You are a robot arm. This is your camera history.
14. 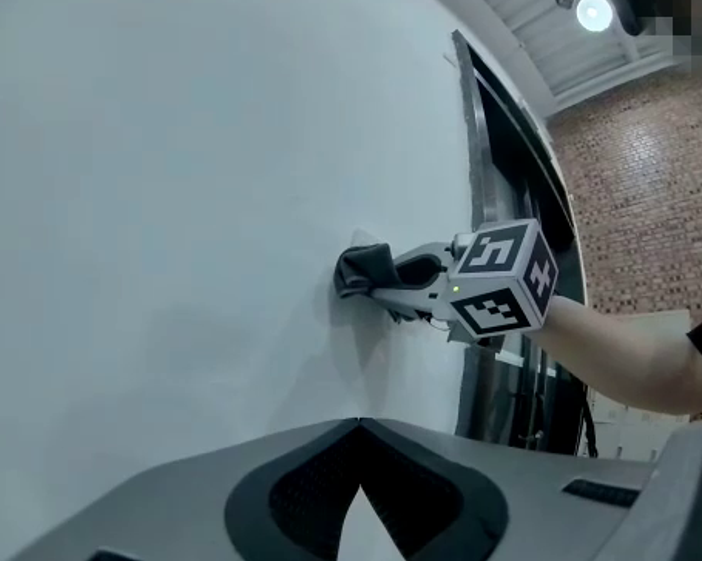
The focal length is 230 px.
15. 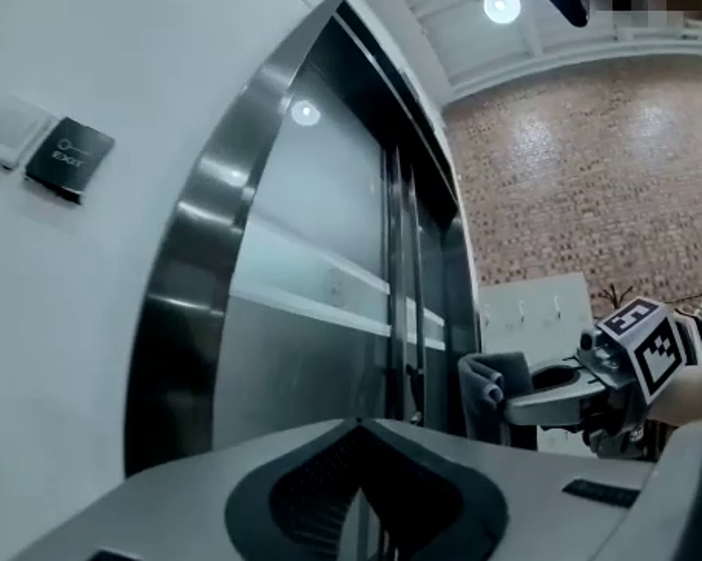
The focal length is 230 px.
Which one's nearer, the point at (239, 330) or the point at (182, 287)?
point at (182, 287)
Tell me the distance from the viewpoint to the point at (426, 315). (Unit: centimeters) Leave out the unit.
131.1
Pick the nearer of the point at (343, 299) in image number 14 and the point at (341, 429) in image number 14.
point at (341, 429) in image number 14
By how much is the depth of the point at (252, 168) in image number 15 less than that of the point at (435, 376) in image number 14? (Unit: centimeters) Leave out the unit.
5.5
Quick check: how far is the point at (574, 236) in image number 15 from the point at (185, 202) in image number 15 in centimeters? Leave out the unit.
251.4
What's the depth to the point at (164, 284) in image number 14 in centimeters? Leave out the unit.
21.0
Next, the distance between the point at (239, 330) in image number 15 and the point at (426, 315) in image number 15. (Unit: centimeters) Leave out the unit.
107.5
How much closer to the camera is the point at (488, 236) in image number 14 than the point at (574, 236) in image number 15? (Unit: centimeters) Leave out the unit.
134.2
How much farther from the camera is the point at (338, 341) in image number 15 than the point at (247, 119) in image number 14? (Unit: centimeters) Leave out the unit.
45.7
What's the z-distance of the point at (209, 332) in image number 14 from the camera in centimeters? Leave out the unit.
22.6
